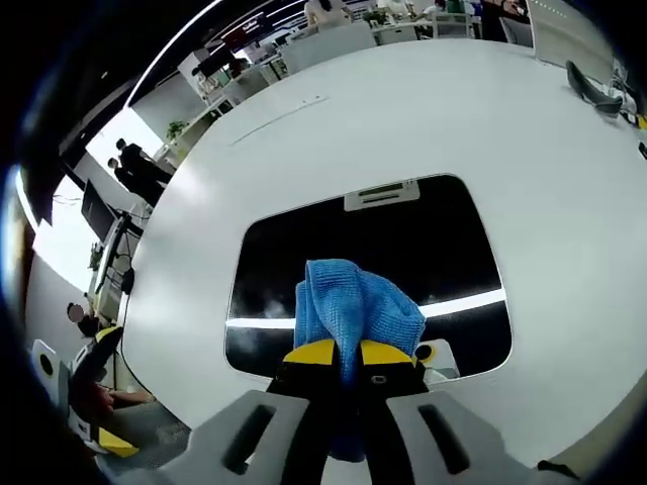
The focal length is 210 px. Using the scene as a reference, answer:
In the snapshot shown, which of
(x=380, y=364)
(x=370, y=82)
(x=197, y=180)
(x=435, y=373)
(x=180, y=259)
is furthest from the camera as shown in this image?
(x=197, y=180)

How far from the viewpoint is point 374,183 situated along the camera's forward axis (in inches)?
7.77

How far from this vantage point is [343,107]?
1.056 feet

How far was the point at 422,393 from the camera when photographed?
0.058 meters

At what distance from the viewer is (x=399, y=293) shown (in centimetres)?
11.5

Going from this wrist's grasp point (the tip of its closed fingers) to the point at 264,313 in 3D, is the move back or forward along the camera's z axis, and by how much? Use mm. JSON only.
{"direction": "forward", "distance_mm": 41}

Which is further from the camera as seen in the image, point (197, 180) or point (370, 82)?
point (197, 180)

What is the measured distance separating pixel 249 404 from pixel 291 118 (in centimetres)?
46.5

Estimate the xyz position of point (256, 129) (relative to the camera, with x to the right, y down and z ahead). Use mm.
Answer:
(-192, -286, 444)

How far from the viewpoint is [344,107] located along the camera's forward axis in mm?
320

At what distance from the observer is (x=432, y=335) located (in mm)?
112

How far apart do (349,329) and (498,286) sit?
0.101 meters

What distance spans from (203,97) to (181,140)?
46.05 inches

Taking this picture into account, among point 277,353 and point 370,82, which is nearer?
point 277,353

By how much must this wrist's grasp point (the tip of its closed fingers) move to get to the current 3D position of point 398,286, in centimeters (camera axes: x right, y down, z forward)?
(3.2, -2.8, 0.9)

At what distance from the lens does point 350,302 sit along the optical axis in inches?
4.19

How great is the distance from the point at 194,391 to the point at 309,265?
21.6 cm

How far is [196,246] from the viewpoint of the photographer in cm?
28.3

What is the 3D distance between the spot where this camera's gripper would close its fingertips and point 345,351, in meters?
0.035

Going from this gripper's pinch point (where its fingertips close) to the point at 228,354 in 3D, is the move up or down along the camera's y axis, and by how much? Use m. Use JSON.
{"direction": "down", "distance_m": 0.047}

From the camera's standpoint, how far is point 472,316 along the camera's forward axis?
106mm

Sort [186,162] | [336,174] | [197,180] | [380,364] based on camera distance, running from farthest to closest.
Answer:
[186,162] → [197,180] → [336,174] → [380,364]

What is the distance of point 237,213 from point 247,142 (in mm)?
246

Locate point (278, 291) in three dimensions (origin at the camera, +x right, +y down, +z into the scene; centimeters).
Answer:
(-4.7, 3.9, 17.4)

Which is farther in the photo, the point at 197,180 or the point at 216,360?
the point at 197,180

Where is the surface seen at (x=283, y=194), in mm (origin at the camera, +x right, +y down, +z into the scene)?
(-61, -62, 247)

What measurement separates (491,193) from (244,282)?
246 mm
